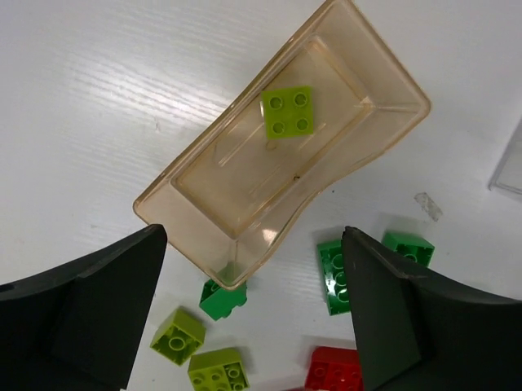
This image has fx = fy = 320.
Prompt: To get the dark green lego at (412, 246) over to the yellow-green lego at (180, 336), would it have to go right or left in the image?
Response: Left.

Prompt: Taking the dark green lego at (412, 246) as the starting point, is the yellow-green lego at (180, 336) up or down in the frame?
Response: Down.

